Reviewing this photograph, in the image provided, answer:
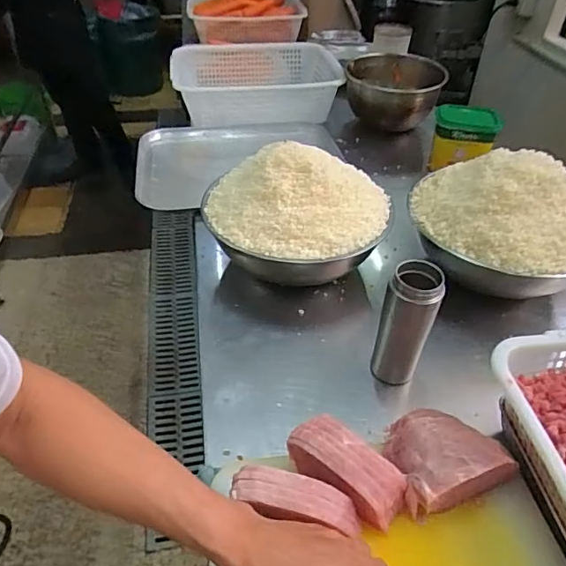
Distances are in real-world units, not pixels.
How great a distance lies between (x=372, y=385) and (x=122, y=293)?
1.668 metres

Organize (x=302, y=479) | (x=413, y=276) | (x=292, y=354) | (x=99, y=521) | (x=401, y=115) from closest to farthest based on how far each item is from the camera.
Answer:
(x=302, y=479) → (x=413, y=276) → (x=292, y=354) → (x=401, y=115) → (x=99, y=521)

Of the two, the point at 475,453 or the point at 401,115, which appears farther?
the point at 401,115

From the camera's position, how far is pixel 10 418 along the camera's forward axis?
36.8 centimetres

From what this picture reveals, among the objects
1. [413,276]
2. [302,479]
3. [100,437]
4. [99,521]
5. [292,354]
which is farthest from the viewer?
[99,521]

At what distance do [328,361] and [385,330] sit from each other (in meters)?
0.107

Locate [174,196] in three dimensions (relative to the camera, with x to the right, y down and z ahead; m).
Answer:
(-0.227, -0.181, 1.025)

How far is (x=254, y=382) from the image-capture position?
690mm

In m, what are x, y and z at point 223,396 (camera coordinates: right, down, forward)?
(-0.081, 0.155, 0.674)

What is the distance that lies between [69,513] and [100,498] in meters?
1.258

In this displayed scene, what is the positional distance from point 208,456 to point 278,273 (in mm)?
290

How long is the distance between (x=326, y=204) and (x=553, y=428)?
16.06 inches

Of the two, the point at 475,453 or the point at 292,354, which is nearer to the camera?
the point at 475,453

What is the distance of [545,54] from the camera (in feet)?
5.445

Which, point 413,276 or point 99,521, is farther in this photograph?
point 99,521

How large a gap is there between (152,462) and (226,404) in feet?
0.902

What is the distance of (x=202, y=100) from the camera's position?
51.44 inches

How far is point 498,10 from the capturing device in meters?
2.047

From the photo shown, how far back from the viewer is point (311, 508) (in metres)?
0.472

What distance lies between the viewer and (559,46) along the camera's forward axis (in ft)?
5.457

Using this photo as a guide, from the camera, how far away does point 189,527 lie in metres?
0.380

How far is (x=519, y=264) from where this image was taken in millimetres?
697

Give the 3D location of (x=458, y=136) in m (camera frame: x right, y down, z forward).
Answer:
(0.385, -0.323, 1.097)
